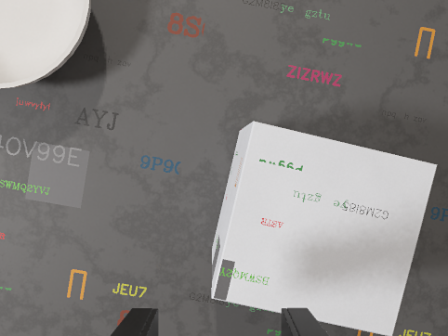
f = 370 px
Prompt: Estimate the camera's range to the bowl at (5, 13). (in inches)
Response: 10.2 in

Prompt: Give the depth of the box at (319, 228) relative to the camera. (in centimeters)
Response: 18.3 cm

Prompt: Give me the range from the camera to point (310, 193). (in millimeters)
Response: 182 mm

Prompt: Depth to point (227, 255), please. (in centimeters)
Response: 18.3 cm

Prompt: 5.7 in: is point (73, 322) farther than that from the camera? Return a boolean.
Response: true

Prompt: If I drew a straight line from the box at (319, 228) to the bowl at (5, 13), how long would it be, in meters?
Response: 0.254 m

